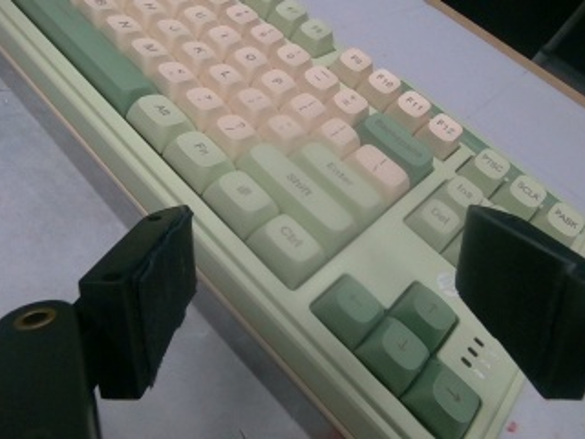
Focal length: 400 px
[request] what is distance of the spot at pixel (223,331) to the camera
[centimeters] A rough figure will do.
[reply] 14 centimeters
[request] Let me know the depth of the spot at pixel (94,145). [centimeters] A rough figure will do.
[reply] 16 centimeters
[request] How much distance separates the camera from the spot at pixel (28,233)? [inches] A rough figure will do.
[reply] 5 inches
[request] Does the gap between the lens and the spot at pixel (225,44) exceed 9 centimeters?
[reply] Yep
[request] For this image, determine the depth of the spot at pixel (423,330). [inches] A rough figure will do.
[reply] 5 inches
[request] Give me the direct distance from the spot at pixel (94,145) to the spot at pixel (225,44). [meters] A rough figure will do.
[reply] 0.08 meters
